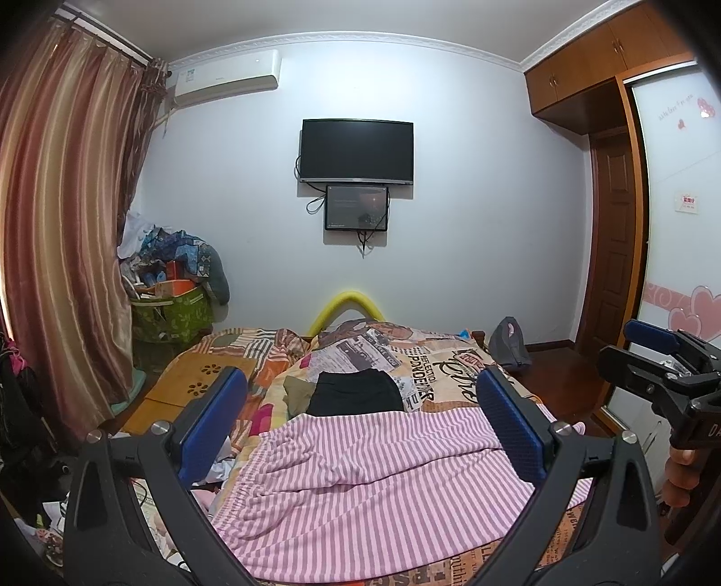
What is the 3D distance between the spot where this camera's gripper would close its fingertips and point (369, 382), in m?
0.648

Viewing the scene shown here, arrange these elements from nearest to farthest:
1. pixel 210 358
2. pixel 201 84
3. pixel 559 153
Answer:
pixel 210 358
pixel 201 84
pixel 559 153

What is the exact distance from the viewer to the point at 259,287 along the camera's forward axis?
5.953 ft

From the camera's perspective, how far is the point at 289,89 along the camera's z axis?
1508 millimetres

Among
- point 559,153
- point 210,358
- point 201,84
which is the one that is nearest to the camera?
point 210,358

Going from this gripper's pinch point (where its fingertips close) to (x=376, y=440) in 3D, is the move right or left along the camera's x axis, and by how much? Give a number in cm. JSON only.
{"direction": "right", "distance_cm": 3.3}

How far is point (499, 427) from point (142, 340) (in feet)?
6.504

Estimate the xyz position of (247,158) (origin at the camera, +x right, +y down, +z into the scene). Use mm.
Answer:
(-770, -891, 1611)

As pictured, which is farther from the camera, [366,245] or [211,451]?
[366,245]

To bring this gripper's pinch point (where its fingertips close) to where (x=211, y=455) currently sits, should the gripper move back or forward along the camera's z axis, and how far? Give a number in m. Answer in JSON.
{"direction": "back", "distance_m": 0.055}

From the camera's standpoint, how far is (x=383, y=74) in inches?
59.55

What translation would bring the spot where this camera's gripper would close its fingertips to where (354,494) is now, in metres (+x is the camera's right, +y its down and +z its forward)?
(-0.011, 0.316, 0.251)

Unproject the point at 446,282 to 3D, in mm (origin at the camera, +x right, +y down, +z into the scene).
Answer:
(596, -53, 1889)

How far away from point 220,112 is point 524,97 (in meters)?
2.378

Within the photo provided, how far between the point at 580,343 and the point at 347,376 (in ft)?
7.656

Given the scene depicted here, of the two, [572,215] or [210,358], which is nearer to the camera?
[210,358]

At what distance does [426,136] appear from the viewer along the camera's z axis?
5.383 ft

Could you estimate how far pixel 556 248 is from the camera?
187.5 centimetres

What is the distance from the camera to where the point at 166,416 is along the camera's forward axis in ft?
1.965

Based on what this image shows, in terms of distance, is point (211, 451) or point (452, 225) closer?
point (211, 451)

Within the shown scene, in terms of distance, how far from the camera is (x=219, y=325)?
185.9cm

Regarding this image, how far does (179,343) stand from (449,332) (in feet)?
6.127

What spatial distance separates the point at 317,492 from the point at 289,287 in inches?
61.02

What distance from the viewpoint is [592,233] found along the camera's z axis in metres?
1.769

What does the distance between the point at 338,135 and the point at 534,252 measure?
5.515 feet

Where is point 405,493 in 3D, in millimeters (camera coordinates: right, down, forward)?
(73, 339, 369)

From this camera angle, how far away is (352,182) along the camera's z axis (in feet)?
5.360
